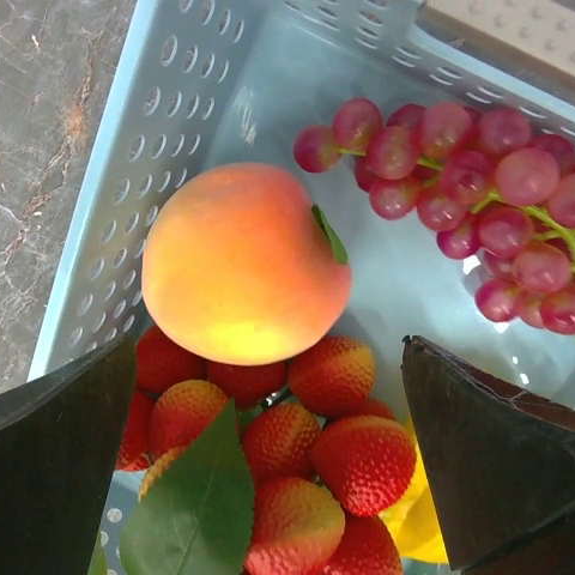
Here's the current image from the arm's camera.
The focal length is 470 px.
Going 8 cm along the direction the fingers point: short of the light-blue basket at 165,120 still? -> no
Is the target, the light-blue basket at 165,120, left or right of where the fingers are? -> left
